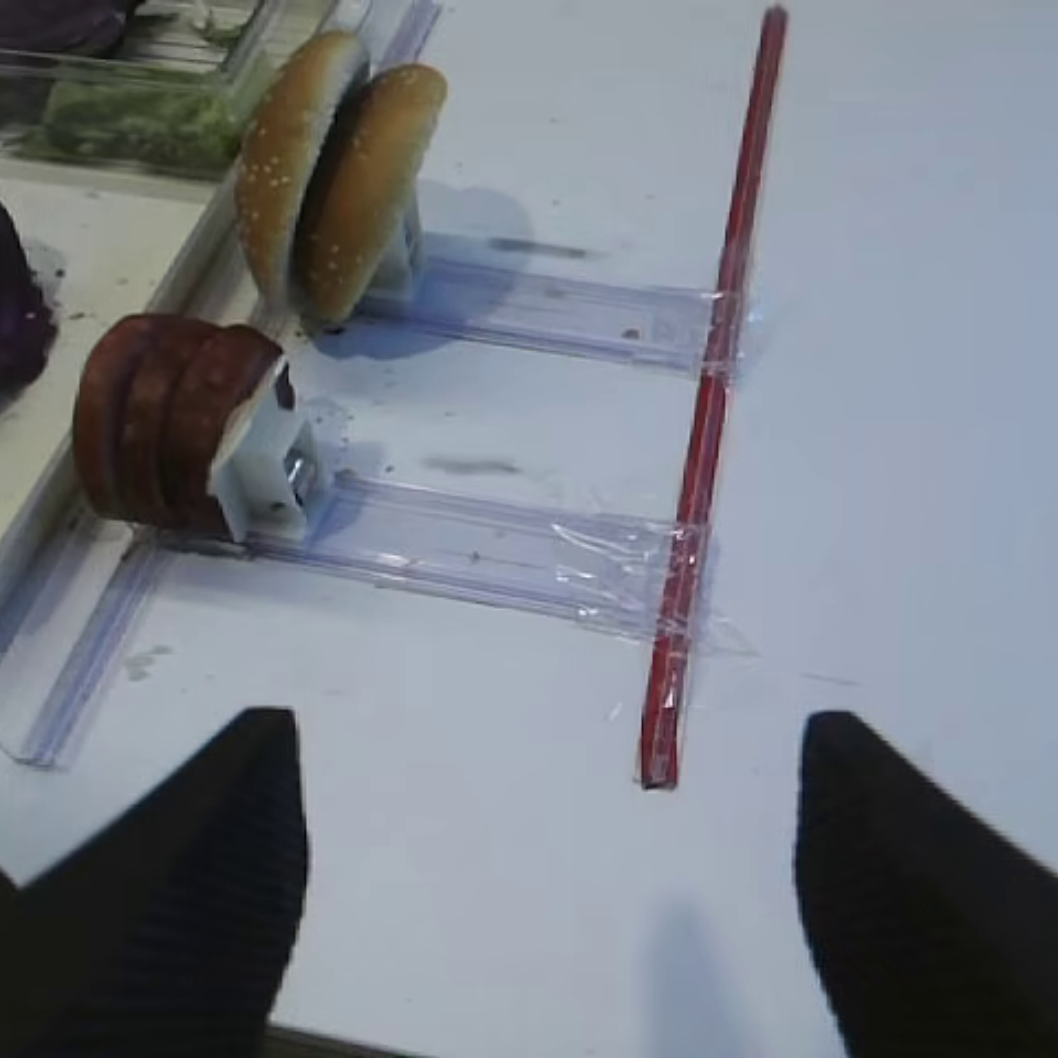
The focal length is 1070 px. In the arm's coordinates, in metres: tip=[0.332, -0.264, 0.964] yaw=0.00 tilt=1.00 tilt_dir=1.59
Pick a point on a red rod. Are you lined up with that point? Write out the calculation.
Red rod: at (662, 726)
Going straight down, the gripper lands at: (562, 1050)
Offset right in the picture ~ 0.029 m
Offset up in the picture ~ 0.082 m
Picture right, in the arm's axes = (cos(yaw), sin(yaw)) = (cos(0.00), sin(0.00)) = (1.000, 0.000)
Picture up, in the arm's axes = (-sin(yaw), cos(yaw)) = (0.000, 1.000)
Move = offset right * picture right + offset up * picture up = 0.029 * (1.000, 0.000) + 0.082 * (0.000, 1.000) = (0.029, 0.082) m
Goal = tip + move = (0.332, -0.264) + (0.029, 0.082) = (0.361, -0.182) m
Distance to move = sqrt(0.029**2 + 0.082**2) = 0.087 m
Lined up (within 0.02 m)? 0.087 >= 0.02, so no
